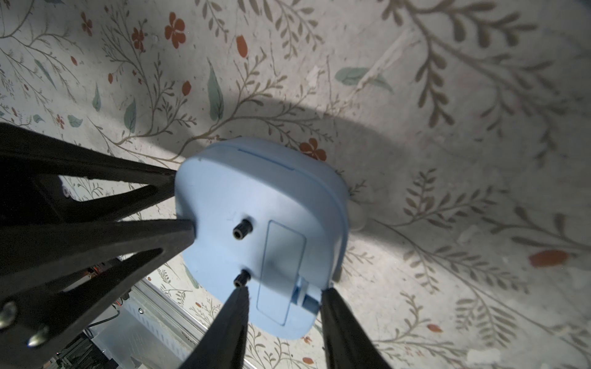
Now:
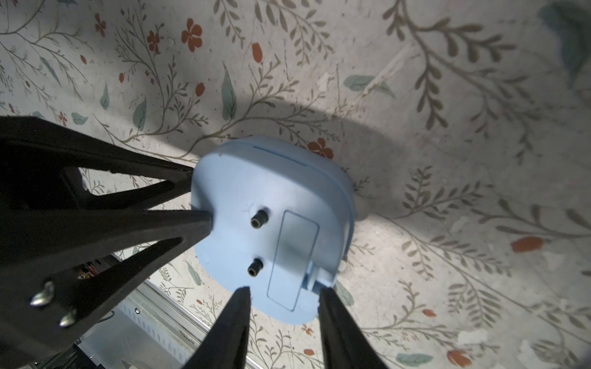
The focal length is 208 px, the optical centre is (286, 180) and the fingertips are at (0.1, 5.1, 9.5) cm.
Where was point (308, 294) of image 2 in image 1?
[298, 309]
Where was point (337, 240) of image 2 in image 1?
[326, 253]
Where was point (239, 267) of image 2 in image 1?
[225, 278]
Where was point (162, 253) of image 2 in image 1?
[141, 265]
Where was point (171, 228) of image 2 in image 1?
[147, 240]
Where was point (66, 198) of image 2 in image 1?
[44, 207]
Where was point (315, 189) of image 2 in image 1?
[300, 198]
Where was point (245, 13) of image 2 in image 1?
[227, 4]
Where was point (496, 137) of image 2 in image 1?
[511, 136]
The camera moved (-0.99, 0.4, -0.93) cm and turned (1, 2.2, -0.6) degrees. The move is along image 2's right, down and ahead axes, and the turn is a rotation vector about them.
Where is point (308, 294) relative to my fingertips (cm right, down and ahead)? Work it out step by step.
Same point in image 1: (298, 309)
Lens distortion: small
Corrected for the turn = (298, 309) rotated by (-1, -2.2, 0.6) degrees = (289, 314)
Shift in y = 314 - 294 = 20 px
Pixels from centre = 314 - 180 = 134 px
Depth = (focal length × move down - pixels from centre × move ahead) / shift = (208 × 0.4 - 134 × (-0.93)) / 20 = (83.2 - (-124.62)) / 20 = 207.82 / 20 = 10.4 cm
Right of the camera ≈ 1.1 cm
Down from the camera ≈ 5.3 cm
Offset = (right, down, depth) - fingertips = (1.1, 5.3, 10.4) - (0.1, 5.1, 9.5) = (1.0, 0.2, 0.9) cm
Between the fingers? maybe
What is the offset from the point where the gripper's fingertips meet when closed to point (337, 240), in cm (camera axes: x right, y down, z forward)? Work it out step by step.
Same point in image 1: (326, 253)
Lens distortion: small
Corrected for the turn = (326, 253) rotated by (-1, -2.2, 0.6) degrees = (317, 257)
Shift in x = 317 - 337 = -20 px
Pixels from centre = 317 - 286 = 31 px
Depth = (focal length × move right - pixels from centre × move ahead) / shift = (208 × (-0.99) - 31 × (-0.93)) / (-20) = (-205.92 - (-28.83)) / (-20) = -177.09 / (-20) = 8.9 cm
Right of the camera ≈ 2.2 cm
Down from the camera ≈ 2.4 cm
Offset = (right, down, depth) - fingertips = (2.2, 2.4, 8.9) - (0.1, 5.1, 9.5) = (2.1, -2.7, -0.6) cm
Between the fingers? no
